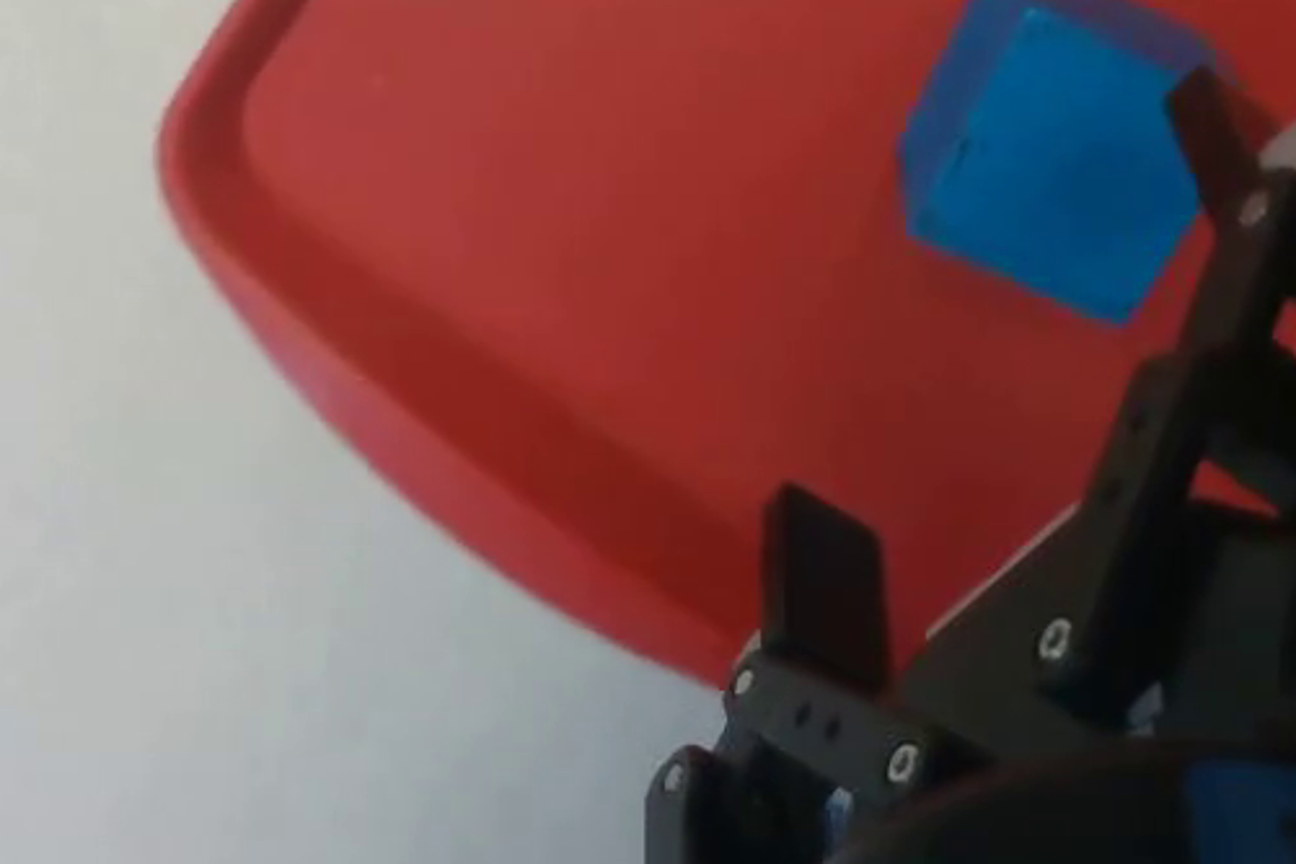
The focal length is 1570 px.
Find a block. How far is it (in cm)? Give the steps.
Pixel: (1051, 133)
Opposite edges: (997, 273), (1132, 5)
Apparent size = √((1132 − 997)² + (273 − 5)²) = 300 px
True size ≈ 5.7 cm
Distance from the camera = focal length × true size ÷ apparent size = 1570 × 5.7 ÷ 300 = 29.8 cm
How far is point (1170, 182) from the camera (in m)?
0.295
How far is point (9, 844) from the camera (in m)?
0.481
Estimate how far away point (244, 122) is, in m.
0.343
